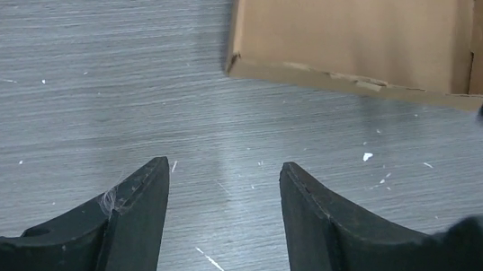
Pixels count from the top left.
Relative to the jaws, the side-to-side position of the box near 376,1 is 15.5 cm to the right.
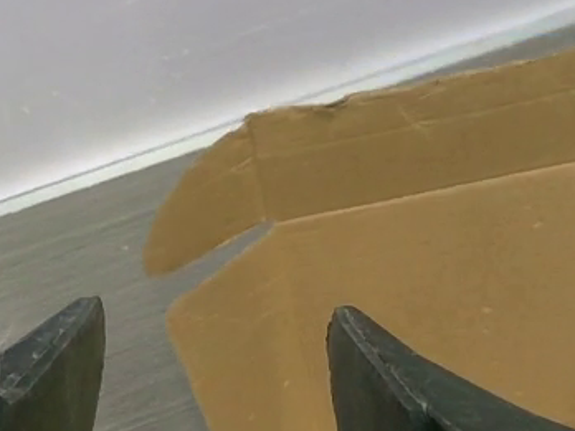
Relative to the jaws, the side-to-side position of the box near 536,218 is 13.0 cm to the right.
